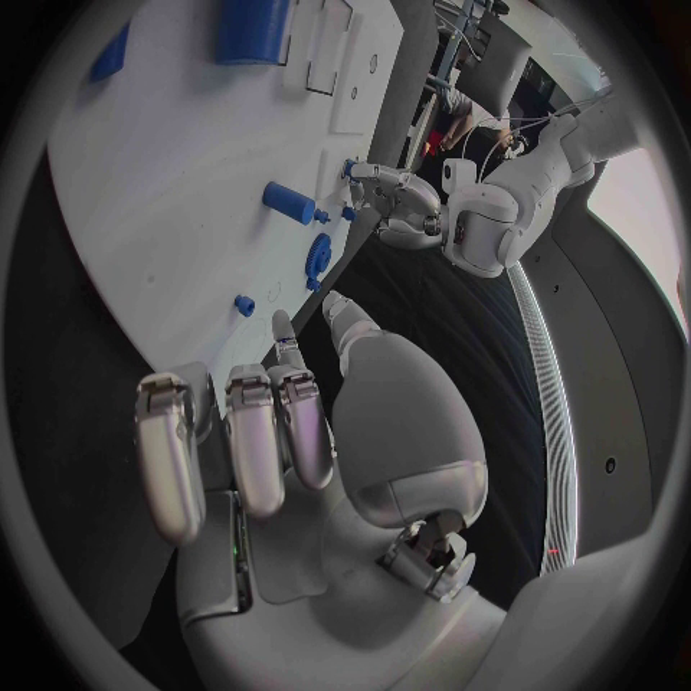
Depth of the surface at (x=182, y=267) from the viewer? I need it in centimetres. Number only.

8.5

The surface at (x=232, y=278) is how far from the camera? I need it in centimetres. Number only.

13.2

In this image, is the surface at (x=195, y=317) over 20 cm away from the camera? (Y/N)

N

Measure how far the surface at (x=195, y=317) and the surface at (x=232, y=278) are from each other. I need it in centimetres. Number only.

3.8

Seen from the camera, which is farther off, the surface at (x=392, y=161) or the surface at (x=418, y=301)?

surface at (x=418, y=301)

